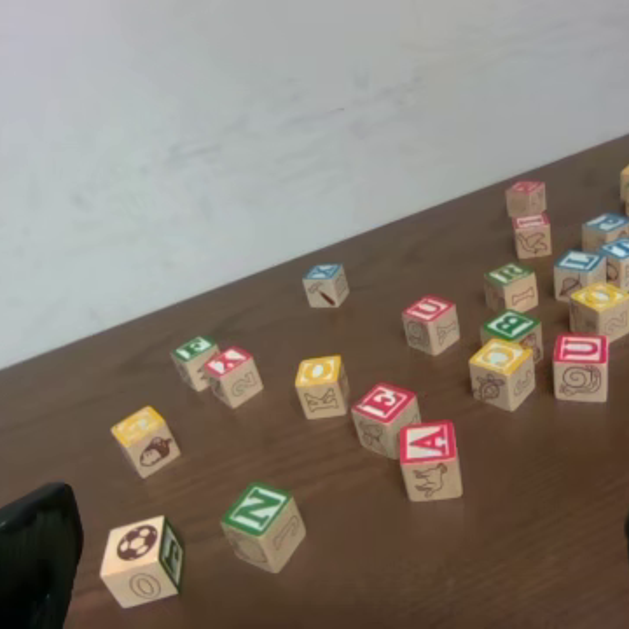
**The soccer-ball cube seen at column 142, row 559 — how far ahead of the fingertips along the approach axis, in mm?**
About 128 mm, forward only.

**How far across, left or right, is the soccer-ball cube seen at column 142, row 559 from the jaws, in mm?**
Just about 103 mm left.

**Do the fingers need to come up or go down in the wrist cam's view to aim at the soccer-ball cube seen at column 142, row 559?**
Head down to aim at the soccer-ball cube seen at column 142, row 559.

